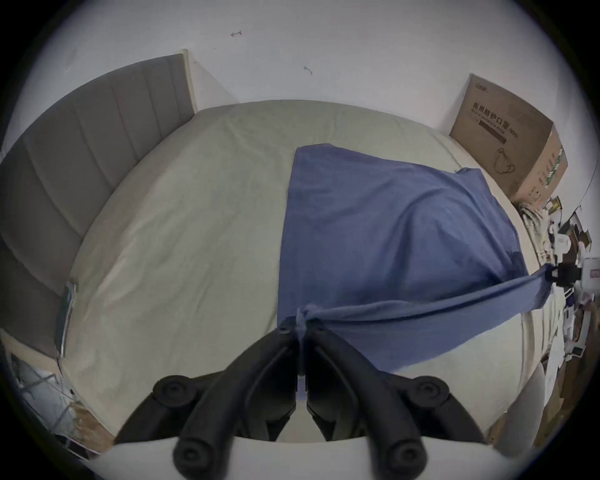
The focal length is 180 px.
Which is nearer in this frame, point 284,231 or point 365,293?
point 365,293

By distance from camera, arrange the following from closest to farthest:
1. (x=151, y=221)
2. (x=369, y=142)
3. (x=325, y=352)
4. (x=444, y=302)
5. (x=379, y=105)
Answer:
(x=325, y=352)
(x=444, y=302)
(x=151, y=221)
(x=369, y=142)
(x=379, y=105)

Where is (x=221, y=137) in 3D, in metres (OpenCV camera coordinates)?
(-0.221, -0.293, 0.416)

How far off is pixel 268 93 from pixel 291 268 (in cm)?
89.7

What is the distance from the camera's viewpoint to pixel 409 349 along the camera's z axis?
14.4 cm

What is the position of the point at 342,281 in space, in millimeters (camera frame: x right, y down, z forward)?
(49, 46, 196)

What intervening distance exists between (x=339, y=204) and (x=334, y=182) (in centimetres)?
5.4

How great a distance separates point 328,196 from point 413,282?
0.581 ft

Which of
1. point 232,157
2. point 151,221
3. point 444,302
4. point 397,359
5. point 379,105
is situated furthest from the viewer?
point 379,105

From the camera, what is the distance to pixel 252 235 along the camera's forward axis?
230mm

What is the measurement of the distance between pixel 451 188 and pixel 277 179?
0.42m

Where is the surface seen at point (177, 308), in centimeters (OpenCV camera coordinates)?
(-14.7, 8.1, 17.0)

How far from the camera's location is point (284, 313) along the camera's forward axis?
6.89 inches

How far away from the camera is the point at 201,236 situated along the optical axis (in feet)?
0.75

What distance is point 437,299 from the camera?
0.574 feet

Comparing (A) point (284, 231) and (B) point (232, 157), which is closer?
(A) point (284, 231)

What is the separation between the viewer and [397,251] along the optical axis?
22.0cm

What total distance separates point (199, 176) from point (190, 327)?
0.28 m

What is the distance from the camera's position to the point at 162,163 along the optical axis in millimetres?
358

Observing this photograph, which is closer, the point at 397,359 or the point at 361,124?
the point at 397,359

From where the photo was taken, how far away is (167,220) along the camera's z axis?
0.798 feet

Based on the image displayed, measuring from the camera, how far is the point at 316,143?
15.11 inches

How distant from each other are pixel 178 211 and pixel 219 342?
22.2 centimetres
